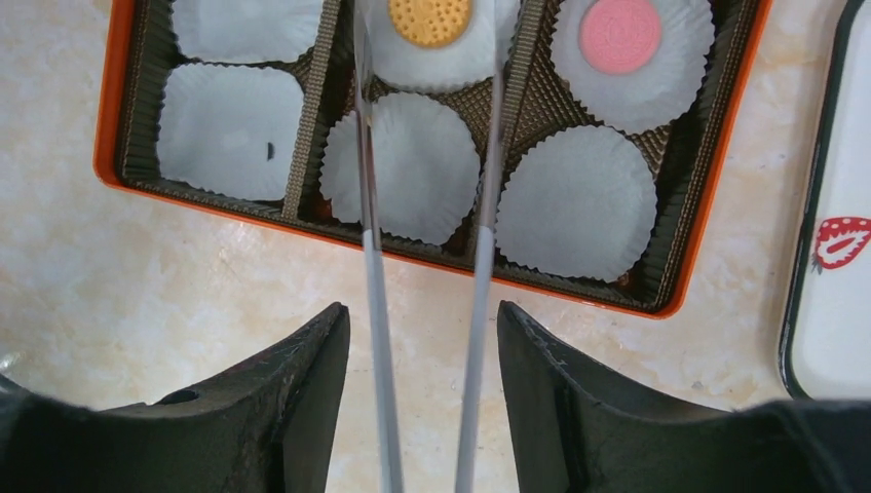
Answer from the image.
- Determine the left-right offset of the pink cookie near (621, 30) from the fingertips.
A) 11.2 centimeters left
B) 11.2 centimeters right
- B) 11.2 centimeters right
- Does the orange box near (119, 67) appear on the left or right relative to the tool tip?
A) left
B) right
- A) left
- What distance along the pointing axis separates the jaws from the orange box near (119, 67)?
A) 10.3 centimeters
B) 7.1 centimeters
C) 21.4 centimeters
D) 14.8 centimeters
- D) 14.8 centimeters
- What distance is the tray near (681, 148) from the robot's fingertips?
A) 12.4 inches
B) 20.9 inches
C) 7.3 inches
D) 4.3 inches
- C) 7.3 inches
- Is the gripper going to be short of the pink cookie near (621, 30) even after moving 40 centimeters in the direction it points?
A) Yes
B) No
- B) No
